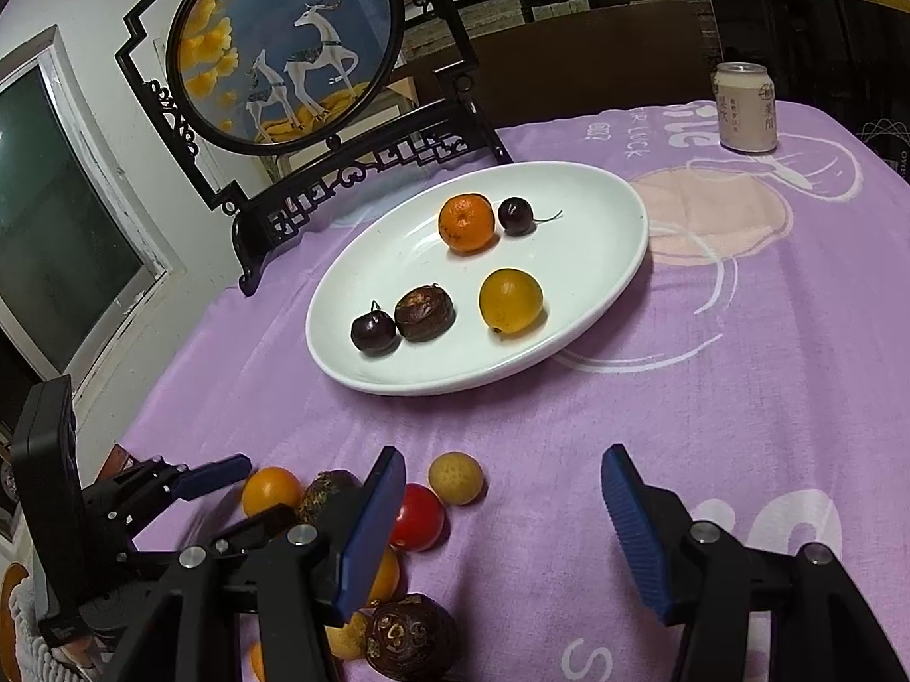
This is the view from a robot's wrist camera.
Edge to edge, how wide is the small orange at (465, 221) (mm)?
43
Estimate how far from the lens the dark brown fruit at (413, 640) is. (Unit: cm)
12.6
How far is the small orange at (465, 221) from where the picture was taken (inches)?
11.7
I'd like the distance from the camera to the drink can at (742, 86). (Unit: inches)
10.9
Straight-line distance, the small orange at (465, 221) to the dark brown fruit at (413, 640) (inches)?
10.7
